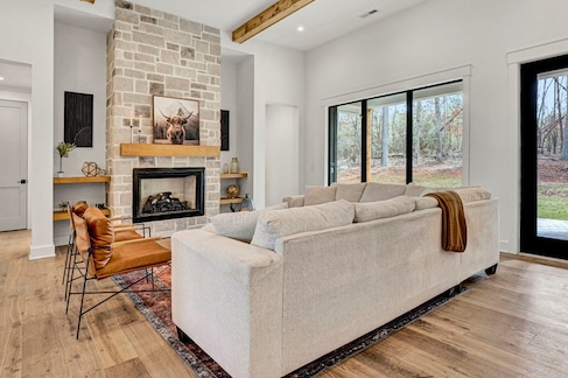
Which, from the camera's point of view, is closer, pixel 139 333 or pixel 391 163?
pixel 139 333

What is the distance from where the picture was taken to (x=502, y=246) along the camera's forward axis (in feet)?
13.9

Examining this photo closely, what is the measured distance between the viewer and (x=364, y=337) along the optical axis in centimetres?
221

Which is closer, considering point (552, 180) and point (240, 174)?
point (552, 180)

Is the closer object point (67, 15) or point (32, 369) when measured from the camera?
point (32, 369)

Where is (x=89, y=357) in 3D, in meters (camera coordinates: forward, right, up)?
(2.04, -1.13, -0.98)

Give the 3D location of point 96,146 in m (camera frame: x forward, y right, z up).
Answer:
(5.12, -2.86, 0.66)

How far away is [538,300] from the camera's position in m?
2.76

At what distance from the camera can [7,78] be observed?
547 centimetres

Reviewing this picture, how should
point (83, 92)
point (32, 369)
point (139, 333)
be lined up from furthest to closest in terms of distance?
point (83, 92)
point (139, 333)
point (32, 369)

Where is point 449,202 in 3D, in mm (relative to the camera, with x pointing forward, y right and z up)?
(2733, 1372, -104)

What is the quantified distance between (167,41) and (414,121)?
411cm

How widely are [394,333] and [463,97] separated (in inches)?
142

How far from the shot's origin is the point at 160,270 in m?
3.68

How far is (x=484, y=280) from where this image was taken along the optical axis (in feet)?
10.6

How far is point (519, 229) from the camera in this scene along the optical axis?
412 centimetres

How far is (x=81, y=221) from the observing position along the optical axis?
7.84ft

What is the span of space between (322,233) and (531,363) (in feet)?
4.63

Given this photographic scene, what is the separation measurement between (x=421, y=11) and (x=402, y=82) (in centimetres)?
106

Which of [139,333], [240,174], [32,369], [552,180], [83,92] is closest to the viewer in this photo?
[32,369]

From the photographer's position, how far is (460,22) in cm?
441

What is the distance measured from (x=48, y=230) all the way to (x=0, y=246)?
1.20 m

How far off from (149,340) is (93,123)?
13.2ft
